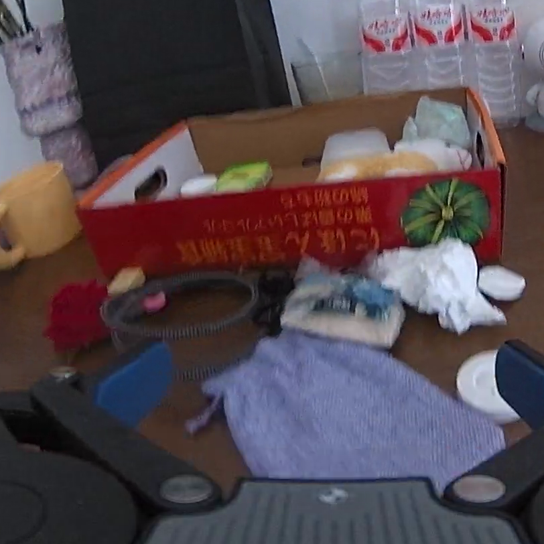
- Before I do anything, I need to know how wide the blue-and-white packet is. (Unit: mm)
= 40
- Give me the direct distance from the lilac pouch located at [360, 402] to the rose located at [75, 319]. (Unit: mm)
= 209
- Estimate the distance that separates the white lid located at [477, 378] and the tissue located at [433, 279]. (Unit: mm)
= 66
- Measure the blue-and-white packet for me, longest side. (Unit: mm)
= 68
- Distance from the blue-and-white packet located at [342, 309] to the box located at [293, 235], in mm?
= 87
